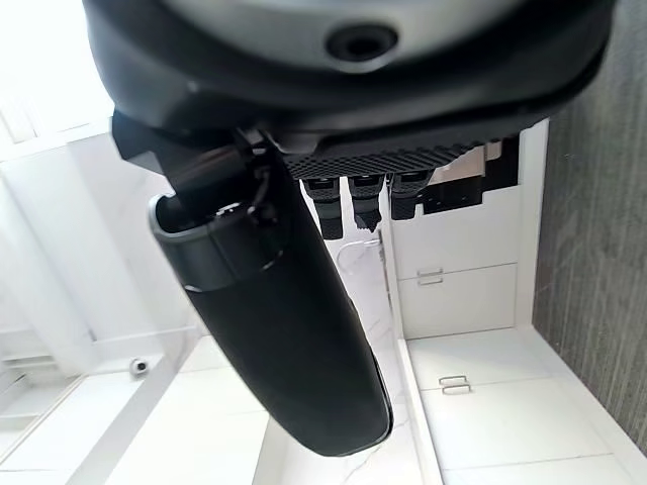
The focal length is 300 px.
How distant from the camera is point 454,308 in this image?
168.2 centimetres

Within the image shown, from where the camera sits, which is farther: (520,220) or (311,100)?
(520,220)

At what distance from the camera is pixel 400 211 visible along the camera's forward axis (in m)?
0.173

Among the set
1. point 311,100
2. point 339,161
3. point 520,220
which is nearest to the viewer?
point 311,100

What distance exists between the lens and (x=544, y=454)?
1.079 meters

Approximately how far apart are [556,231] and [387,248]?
752 millimetres

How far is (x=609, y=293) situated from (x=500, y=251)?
467 millimetres

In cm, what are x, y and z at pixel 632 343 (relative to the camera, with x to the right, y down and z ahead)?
(108.3, 32.5, 106.0)

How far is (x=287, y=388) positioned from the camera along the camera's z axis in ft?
0.256

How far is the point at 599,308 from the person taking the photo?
1.198m

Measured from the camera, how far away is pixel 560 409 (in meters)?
1.208

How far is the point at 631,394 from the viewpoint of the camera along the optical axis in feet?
3.612

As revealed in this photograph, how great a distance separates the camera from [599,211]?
1.122 m

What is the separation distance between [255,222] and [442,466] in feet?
4.567

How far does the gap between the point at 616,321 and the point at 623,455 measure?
453mm

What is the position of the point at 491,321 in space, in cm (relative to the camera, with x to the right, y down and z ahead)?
(93.3, 39.5, 169.9)

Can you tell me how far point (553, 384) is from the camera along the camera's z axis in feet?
4.304

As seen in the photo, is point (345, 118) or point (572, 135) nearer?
point (345, 118)

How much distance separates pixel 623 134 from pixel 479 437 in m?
1.170

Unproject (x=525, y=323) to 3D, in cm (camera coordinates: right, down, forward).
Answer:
(109.7, 39.9, 166.8)

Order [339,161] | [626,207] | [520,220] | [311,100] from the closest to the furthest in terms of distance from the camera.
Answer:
[311,100] < [339,161] < [626,207] < [520,220]

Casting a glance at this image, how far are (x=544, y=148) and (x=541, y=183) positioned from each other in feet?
0.514
